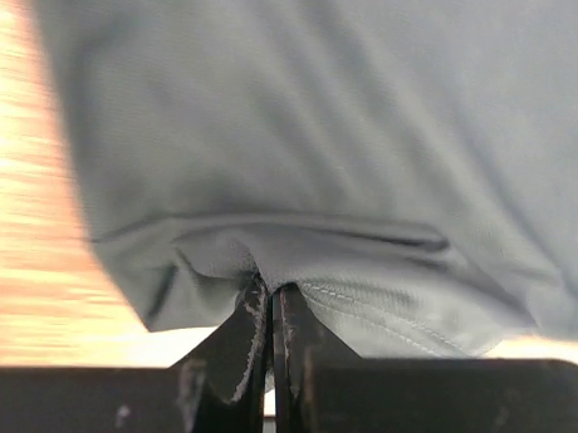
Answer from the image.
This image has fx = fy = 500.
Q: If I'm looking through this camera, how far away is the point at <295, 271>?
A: 171mm.
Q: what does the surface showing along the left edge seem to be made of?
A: wood, by the look of it
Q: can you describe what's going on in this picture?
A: a dark gripper at the bottom is pinching a bunched-up part of a grey piece of fabric. the fabric is spread over a light brown, wood-looking surface and fills most of the view. there's a line of stitching near the pinched part.
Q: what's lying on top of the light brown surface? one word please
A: cloth
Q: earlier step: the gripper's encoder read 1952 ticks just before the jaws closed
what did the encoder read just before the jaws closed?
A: it read 1952 ticks.
